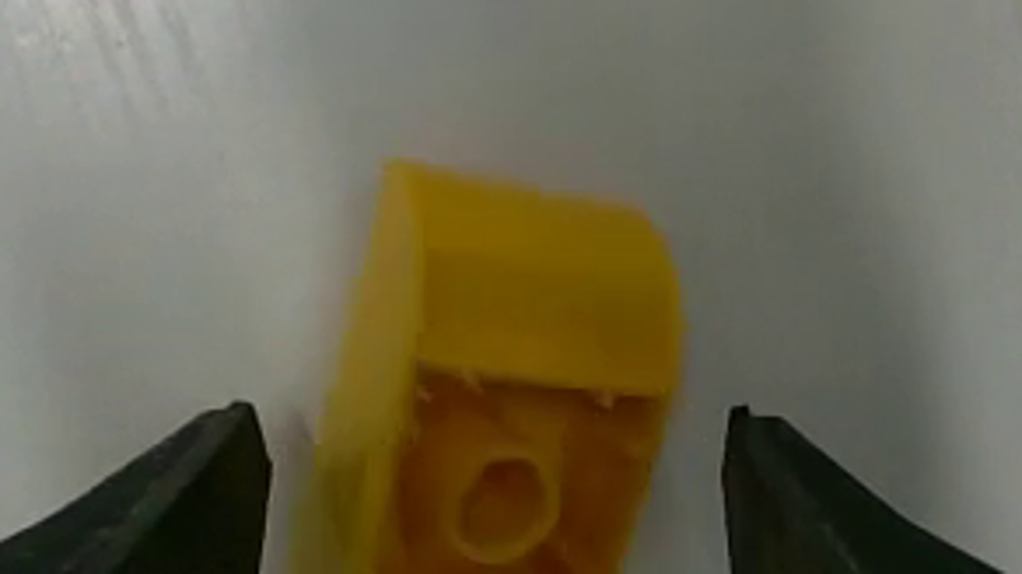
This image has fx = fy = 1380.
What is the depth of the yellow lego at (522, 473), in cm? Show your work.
Physical span: about 3.7 cm
Edges: (324, 423), (640, 503)
Span in the image = sqrt((640 - 324)^2 + (503 - 423)^2) = 326 px
Distance = focal length * physical span / span in the image = 1380 * 3.7 / 326 = 15.7 cm
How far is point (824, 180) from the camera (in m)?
0.167
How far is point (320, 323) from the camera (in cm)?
16.1
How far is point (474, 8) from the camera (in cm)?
15.6
